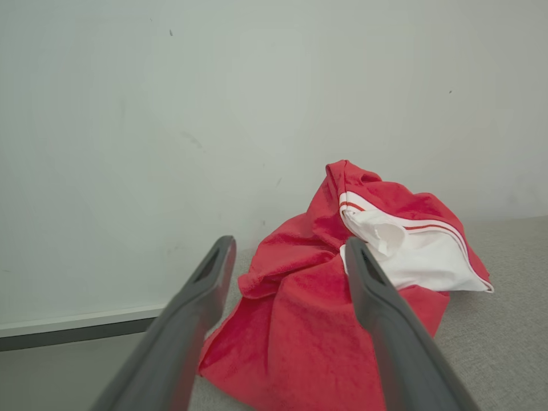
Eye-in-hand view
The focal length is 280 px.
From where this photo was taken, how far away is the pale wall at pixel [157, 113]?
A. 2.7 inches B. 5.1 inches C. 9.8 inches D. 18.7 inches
D
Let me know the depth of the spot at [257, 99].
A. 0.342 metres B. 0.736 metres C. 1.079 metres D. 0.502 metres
D
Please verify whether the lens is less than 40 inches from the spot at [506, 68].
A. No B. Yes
B
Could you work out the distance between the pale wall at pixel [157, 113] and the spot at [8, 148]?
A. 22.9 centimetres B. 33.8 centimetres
A
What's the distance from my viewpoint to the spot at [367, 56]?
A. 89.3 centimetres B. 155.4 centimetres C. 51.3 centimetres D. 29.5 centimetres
C
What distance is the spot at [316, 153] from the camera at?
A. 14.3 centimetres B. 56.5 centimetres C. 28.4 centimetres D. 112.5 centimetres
B
